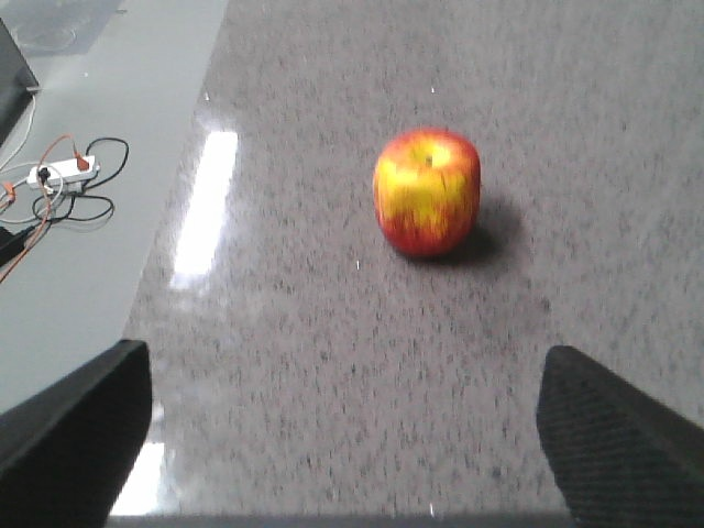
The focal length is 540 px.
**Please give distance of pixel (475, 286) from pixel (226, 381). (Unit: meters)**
0.161

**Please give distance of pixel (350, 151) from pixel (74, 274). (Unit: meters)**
1.361

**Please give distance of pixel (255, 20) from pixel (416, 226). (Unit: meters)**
0.393

